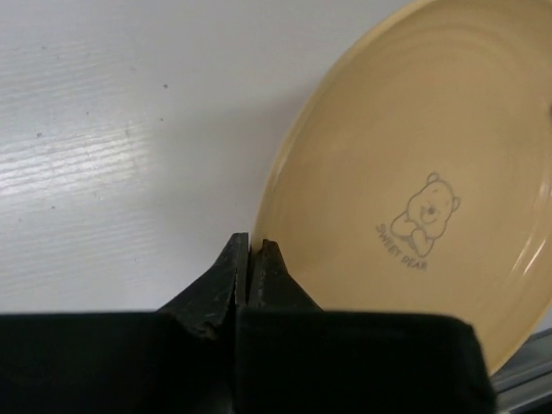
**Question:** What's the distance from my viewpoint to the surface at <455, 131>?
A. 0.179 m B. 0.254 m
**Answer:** A. 0.179 m

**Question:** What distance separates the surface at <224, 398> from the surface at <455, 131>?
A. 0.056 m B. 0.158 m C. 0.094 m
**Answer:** B. 0.158 m

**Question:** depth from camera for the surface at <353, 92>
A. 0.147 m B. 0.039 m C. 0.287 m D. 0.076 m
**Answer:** A. 0.147 m

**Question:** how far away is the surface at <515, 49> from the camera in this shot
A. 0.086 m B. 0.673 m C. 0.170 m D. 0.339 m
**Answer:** C. 0.170 m

